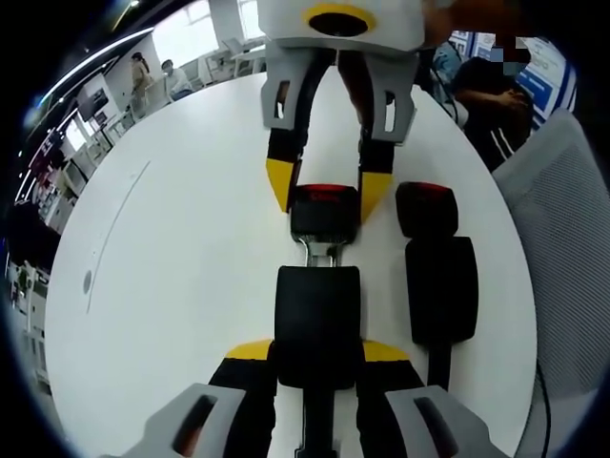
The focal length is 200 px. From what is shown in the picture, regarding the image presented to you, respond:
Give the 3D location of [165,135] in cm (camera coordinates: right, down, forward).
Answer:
(-32.7, -23.9, 30.8)

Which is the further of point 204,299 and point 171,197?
point 171,197

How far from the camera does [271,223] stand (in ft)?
0.576

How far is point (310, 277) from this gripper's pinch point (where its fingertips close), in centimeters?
4.0

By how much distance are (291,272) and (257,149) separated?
0.184 meters

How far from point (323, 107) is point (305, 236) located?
0.811 feet

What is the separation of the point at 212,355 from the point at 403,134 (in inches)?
8.46

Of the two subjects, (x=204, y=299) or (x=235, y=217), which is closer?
(x=204, y=299)

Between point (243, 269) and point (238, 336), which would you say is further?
point (243, 269)

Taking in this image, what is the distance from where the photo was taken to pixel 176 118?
0.349 metres

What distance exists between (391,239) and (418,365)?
10.4 cm

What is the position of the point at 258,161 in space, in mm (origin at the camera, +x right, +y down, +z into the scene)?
(-64, -96, 216)

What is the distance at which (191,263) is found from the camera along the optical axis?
0.163 m

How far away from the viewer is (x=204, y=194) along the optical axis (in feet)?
0.661

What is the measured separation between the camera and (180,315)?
14.2 centimetres

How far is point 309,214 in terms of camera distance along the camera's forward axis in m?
0.152

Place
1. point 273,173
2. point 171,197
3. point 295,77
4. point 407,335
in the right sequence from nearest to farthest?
point 295,77, point 407,335, point 273,173, point 171,197

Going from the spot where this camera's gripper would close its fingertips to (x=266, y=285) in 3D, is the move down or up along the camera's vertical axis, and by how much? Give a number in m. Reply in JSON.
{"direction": "up", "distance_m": 0.027}

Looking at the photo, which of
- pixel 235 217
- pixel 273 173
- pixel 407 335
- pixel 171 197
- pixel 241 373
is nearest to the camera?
pixel 241 373

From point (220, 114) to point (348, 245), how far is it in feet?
1.186

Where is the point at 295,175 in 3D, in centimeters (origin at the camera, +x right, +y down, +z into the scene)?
(-1.4, -5.4, 15.0)

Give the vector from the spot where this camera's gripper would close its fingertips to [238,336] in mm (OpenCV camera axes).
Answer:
(-60, 11, 18)

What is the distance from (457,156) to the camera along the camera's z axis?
20.8 cm

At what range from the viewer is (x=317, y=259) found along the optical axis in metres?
0.156

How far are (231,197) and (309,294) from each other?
140 mm

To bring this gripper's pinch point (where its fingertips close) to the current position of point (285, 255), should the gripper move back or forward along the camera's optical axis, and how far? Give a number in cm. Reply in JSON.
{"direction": "forward", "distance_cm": 4.6}

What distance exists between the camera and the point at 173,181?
221 mm
